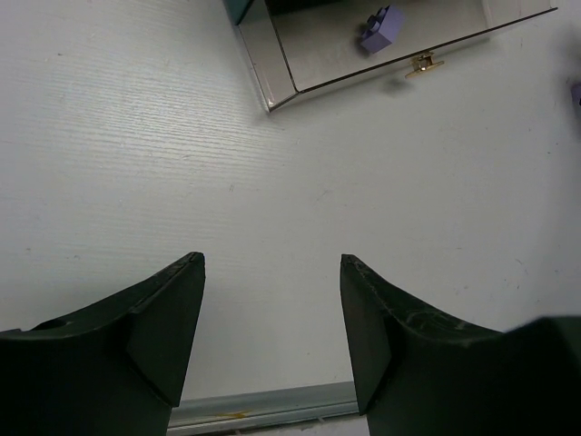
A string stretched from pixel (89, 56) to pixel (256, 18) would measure 14.3 cm.
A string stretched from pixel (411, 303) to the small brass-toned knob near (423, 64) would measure 34.1 cm.
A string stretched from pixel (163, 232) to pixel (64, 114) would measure 12.3 cm.
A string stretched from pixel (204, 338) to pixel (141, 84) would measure 23.4 cm.
